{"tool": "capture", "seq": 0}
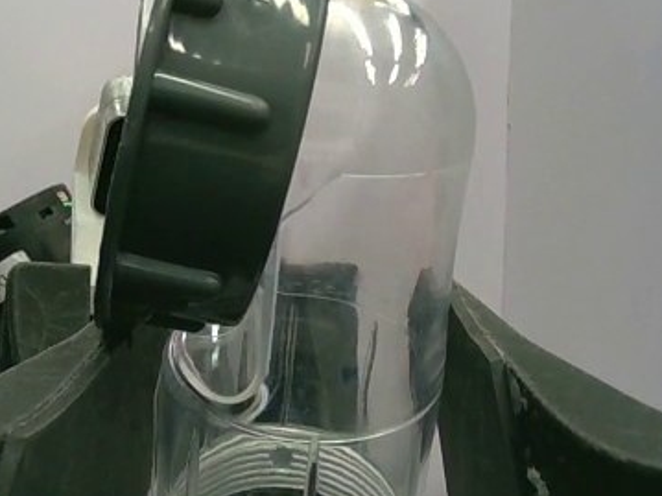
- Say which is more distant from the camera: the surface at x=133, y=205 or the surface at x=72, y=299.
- The surface at x=72, y=299.
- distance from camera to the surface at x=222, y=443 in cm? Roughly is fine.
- 12 cm.
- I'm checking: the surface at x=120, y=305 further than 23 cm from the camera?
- Nope.
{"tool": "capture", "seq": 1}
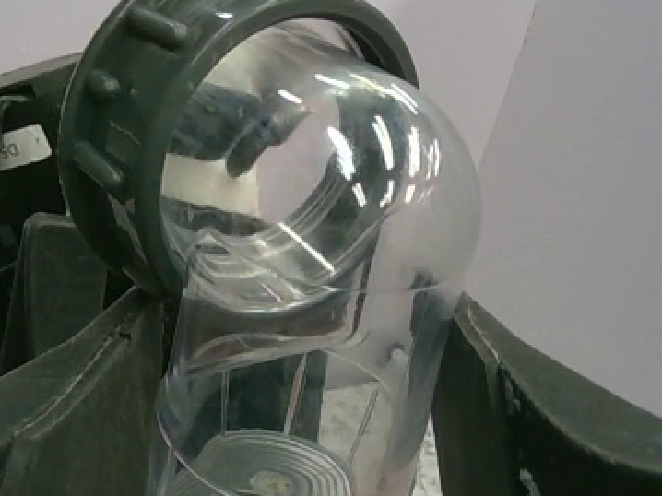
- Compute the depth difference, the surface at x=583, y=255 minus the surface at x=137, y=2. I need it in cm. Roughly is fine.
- 75 cm.
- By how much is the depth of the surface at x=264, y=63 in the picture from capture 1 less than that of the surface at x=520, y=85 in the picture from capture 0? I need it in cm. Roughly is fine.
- 82 cm.
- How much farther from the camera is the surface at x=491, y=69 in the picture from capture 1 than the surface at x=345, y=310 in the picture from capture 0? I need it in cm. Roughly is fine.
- 80 cm.
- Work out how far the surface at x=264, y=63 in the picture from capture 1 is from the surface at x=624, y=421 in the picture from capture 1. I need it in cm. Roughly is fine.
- 7 cm.
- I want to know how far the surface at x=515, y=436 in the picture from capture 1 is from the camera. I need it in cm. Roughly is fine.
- 9 cm.
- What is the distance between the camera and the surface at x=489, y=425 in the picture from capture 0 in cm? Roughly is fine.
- 10 cm.
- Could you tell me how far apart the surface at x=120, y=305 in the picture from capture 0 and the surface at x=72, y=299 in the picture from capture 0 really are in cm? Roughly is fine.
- 11 cm.
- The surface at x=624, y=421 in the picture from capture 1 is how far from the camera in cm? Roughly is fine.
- 8 cm.
